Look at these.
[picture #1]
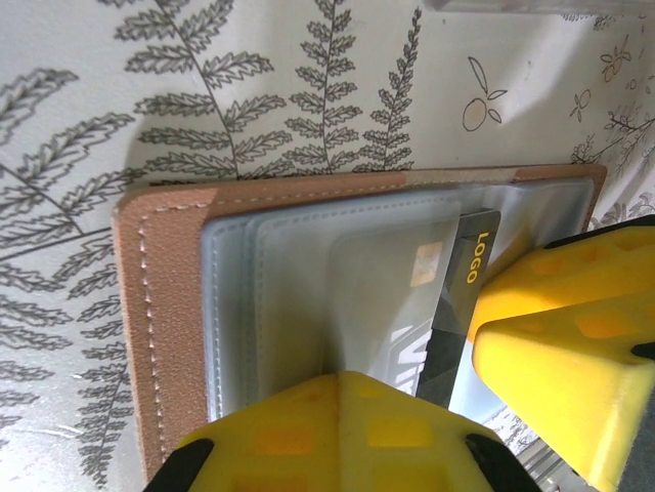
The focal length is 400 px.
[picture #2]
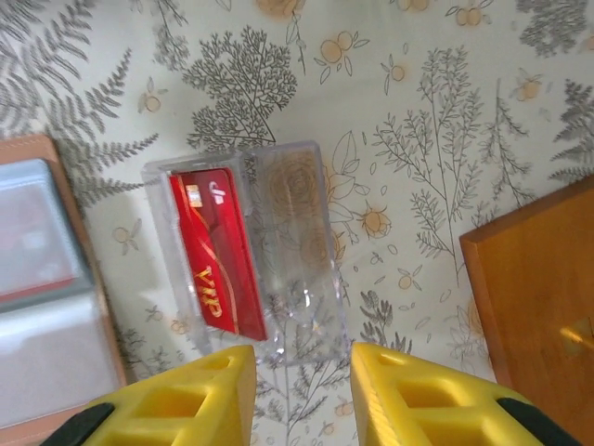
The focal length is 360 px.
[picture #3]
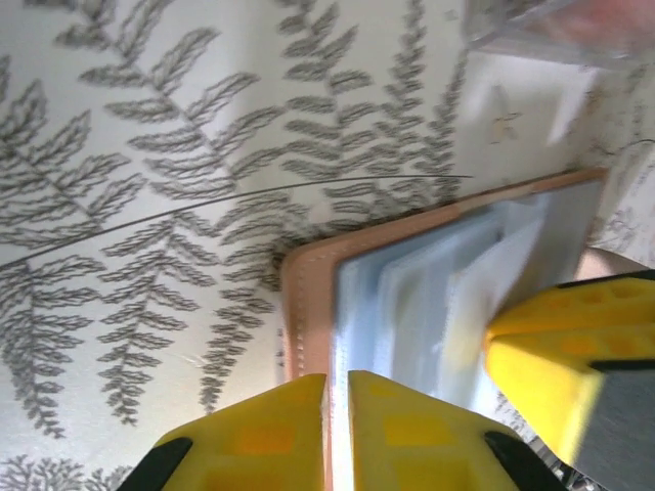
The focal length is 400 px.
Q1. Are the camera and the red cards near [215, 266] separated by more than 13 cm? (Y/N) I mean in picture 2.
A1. Y

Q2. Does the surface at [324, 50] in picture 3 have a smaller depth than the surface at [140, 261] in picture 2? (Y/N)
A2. Y

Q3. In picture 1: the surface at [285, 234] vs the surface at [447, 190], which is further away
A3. surface at [447, 190]

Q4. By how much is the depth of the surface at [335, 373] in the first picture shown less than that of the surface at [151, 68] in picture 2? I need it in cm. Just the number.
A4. 9.7

